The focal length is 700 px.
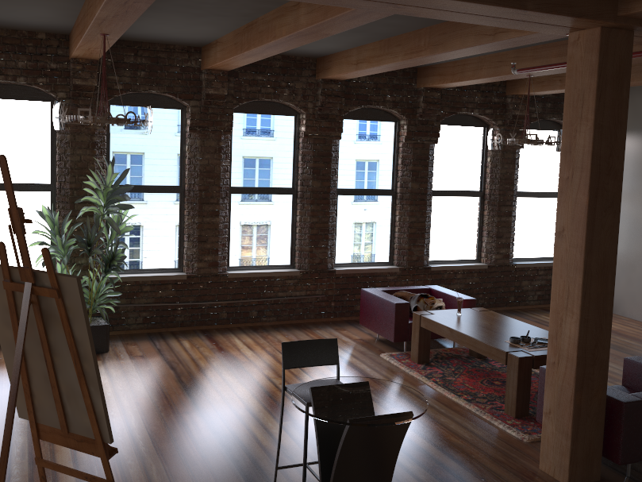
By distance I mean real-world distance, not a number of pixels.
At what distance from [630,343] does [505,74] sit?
3.76m

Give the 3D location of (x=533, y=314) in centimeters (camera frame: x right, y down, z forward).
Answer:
(308, 106, 1025)

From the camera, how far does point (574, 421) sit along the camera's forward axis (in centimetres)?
481

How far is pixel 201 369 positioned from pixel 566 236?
12.8 feet

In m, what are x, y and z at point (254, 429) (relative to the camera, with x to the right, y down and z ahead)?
(-0.53, 1.49, 5.64)

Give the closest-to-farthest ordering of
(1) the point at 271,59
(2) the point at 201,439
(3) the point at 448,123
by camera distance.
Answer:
(2) the point at 201,439 → (1) the point at 271,59 → (3) the point at 448,123

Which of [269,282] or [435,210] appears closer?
[269,282]

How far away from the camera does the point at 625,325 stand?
31.9 ft

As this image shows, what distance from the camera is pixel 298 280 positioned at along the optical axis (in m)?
9.11

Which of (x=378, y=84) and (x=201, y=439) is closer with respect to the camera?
(x=201, y=439)

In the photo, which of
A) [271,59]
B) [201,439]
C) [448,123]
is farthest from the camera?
[448,123]

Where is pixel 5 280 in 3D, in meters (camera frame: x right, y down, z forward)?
(-1.63, 0.20, 3.63)

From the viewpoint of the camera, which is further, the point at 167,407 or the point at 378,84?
the point at 378,84

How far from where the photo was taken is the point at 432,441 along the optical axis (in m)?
5.55

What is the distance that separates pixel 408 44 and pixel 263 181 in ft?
9.74

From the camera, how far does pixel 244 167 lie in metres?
8.82

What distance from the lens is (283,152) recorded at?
900cm

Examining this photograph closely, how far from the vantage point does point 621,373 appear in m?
7.51

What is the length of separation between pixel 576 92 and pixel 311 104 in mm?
4568

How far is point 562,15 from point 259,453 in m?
3.62

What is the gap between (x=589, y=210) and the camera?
4628 mm

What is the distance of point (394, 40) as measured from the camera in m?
6.94

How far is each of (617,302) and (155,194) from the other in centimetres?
682
